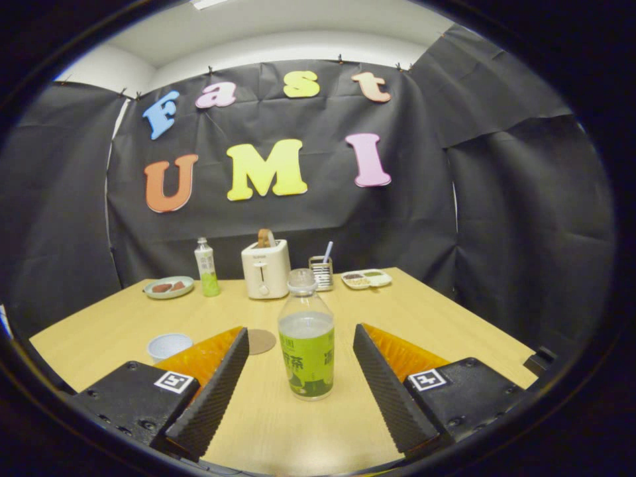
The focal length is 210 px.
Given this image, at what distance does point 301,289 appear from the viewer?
0.201m

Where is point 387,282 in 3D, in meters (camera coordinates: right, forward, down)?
(0.212, 0.614, 0.151)

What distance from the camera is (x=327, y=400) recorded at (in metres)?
0.203

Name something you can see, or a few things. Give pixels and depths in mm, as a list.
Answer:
- bottle [307, 338]: 186 mm
- table [434, 317]: 382 mm

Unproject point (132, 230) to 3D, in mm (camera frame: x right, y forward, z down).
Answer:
(-932, 769, -56)

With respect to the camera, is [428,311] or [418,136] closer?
[428,311]

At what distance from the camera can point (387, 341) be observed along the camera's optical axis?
0.115 m

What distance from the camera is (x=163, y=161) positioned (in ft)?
2.555

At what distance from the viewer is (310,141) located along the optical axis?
2.798 ft

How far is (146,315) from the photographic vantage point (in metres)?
0.412

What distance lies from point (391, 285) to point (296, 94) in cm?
106.6

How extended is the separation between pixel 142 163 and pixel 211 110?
0.482 m

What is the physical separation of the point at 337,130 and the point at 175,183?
0.796m

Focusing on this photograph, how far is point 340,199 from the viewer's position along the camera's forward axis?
862 millimetres

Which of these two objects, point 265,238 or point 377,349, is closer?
point 377,349

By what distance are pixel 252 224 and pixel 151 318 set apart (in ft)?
1.864

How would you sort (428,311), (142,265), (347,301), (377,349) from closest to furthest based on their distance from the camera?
(377,349), (428,311), (347,301), (142,265)

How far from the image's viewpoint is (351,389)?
221 millimetres
